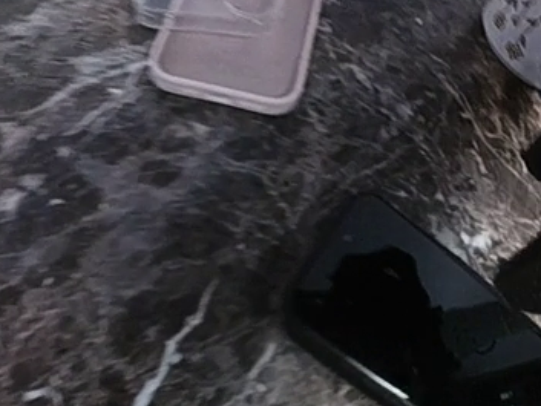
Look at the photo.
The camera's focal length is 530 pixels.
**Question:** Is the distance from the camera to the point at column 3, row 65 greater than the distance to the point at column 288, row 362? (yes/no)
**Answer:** yes

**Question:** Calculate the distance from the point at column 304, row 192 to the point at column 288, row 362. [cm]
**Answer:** 7.8 centimetres

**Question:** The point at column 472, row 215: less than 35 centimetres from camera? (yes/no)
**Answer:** yes

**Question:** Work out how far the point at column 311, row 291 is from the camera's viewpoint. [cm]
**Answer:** 21.7 centimetres

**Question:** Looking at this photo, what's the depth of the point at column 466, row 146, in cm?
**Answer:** 27.4 centimetres

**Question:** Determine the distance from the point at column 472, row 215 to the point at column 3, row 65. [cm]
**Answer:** 25.2 centimetres

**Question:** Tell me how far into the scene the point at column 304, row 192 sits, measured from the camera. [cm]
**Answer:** 24.2 centimetres

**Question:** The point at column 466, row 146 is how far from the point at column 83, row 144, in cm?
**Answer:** 19.7 centimetres

